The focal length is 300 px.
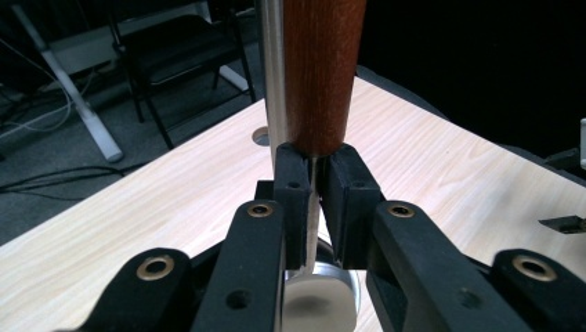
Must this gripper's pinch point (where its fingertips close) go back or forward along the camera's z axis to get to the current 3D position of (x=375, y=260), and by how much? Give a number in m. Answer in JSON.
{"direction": "back", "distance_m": 0.032}

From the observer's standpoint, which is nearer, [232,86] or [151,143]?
[151,143]

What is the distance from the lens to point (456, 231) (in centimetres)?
38.2

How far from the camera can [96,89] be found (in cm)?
175.6

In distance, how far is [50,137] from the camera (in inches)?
58.87

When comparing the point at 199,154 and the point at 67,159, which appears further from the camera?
the point at 67,159

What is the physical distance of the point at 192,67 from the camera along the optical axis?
43.27 inches

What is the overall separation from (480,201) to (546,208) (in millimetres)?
85

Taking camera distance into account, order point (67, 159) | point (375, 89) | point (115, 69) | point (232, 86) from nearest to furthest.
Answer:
1. point (375, 89)
2. point (67, 159)
3. point (232, 86)
4. point (115, 69)

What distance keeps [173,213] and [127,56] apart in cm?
90.2

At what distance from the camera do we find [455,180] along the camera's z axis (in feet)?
1.430

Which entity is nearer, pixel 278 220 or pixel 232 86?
pixel 278 220

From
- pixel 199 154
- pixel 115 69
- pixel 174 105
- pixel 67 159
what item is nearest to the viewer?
pixel 199 154

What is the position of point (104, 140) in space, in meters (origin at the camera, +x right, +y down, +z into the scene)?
(-0.899, -0.123, 1.419)

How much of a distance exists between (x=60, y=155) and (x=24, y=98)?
0.632m

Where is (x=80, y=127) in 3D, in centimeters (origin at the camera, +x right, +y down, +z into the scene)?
(-109.7, -19.8, 153.7)

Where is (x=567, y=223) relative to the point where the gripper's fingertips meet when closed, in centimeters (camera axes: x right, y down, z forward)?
(28.2, 5.9, 20.5)

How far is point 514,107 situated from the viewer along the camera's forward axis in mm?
795

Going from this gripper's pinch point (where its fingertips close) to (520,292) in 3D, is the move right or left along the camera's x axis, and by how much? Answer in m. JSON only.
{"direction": "right", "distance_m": 0.031}

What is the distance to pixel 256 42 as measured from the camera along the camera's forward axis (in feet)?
6.656

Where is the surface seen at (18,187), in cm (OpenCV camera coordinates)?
(-118.7, 9.1, 128.7)

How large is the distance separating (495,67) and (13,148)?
201.4 centimetres

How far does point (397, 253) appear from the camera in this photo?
6.3 cm

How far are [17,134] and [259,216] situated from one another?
2.014 metres

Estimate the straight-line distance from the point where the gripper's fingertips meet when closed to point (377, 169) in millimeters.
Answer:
363

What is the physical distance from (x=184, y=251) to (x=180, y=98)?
4.804 feet

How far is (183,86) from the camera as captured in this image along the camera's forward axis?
1.747m
